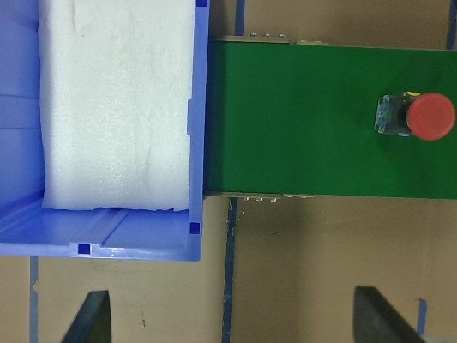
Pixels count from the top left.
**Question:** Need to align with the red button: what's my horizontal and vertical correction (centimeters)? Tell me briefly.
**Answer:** Move 17.6 cm to the right and 7.2 cm up.

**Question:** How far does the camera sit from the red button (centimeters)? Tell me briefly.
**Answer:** 32.3 cm from the camera.

